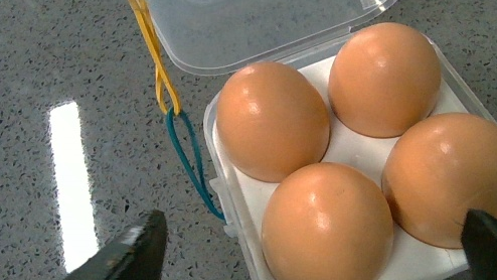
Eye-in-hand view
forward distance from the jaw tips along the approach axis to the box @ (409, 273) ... 1.1 cm
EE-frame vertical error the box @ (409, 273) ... 3.2 cm down
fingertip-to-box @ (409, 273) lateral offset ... 3.5 cm to the right
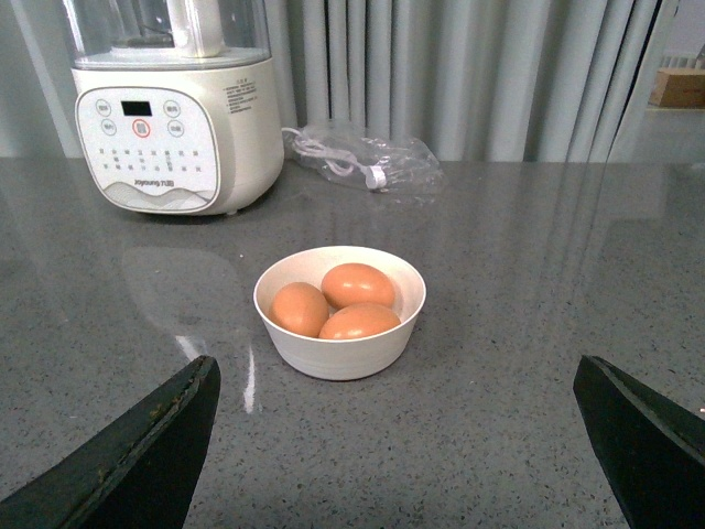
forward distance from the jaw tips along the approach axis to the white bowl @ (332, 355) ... 13.3 cm
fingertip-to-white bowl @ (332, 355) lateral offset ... 2.2 cm to the left
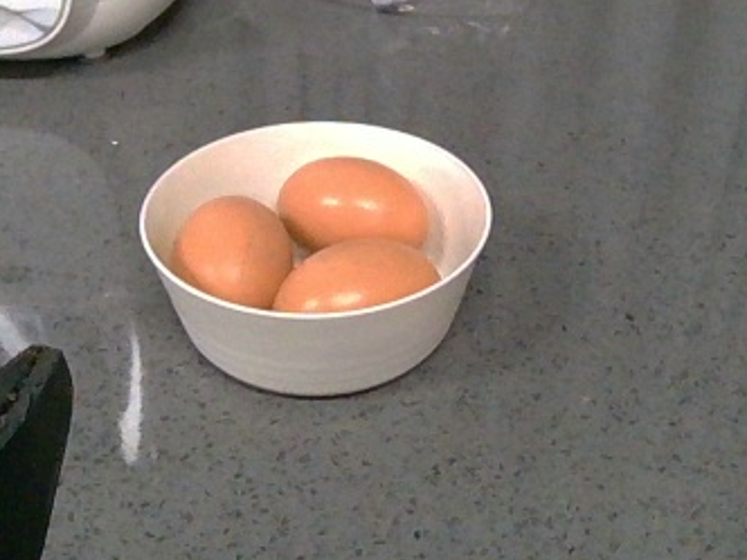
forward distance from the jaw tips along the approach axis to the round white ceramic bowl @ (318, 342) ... 13.3 cm
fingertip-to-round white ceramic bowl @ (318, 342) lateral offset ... 1.6 cm to the left
